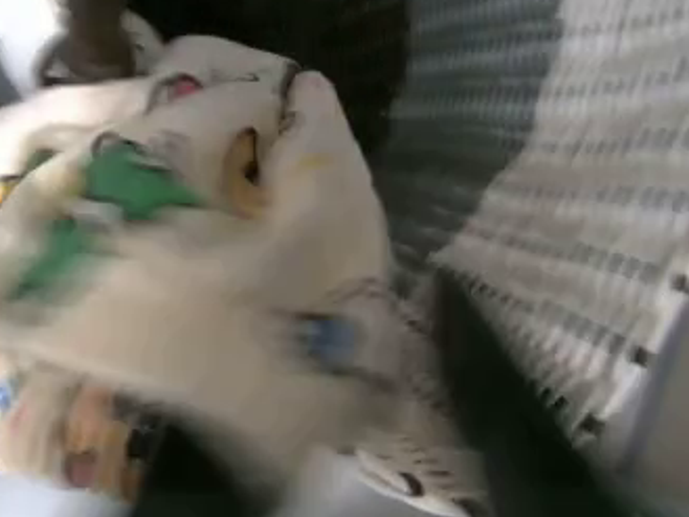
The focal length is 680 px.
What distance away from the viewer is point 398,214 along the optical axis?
45.2 cm

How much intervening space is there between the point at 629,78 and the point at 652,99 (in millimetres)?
23

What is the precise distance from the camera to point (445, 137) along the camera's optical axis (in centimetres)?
46.0

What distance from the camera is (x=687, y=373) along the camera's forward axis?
0.933 meters

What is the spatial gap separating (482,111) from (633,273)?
179 millimetres

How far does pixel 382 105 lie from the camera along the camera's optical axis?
0.538 meters

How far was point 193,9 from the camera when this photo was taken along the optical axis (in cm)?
59.2

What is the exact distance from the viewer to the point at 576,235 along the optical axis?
13.10 inches

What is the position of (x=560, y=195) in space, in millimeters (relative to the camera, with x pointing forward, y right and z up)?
(356, 108, 31)

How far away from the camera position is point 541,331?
1.030 feet

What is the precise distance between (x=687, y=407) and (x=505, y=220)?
27.24 inches

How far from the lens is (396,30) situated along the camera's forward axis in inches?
21.01

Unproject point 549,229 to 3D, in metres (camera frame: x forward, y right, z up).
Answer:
(0.348, 0.101, 0.014)

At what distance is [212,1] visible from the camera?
1.958 ft

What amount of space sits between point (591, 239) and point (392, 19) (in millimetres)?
286

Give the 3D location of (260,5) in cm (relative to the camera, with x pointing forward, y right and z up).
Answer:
(60.1, -7.4, 22.2)

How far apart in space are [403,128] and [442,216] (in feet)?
0.383

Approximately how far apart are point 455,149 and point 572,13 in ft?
0.331
